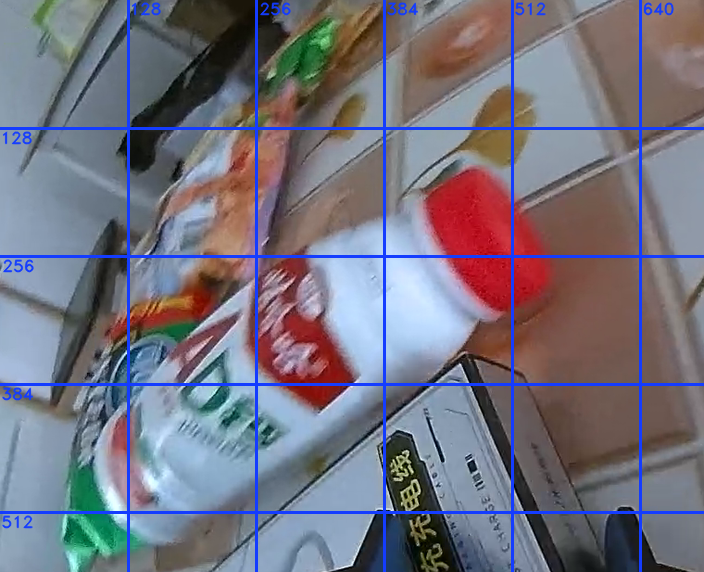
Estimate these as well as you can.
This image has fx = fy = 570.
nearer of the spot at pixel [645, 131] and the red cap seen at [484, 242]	red cap seen at [484, 242]
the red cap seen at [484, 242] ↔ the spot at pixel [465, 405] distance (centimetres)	4.0
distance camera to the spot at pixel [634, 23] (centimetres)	18.8
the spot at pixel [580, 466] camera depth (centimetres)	12.3
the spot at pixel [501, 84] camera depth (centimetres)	23.1
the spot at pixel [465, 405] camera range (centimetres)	11.9
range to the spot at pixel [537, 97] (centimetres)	20.8
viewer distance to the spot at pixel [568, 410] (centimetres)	13.4
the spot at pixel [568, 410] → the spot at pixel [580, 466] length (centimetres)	1.6
